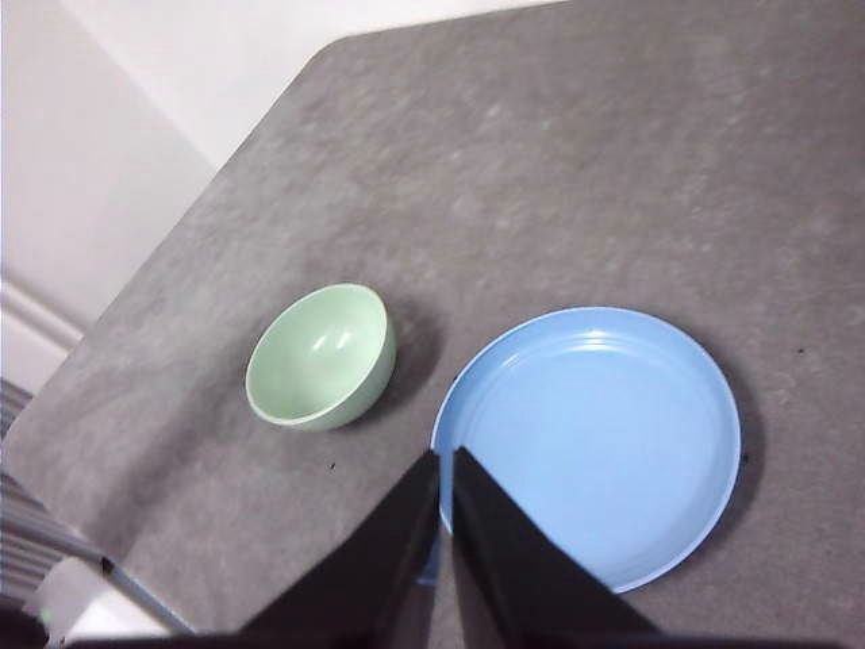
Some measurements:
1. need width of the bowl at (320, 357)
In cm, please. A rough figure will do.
14
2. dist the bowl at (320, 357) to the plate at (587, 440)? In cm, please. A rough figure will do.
26
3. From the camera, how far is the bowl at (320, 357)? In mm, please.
561
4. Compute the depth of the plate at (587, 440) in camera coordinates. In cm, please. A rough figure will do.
41
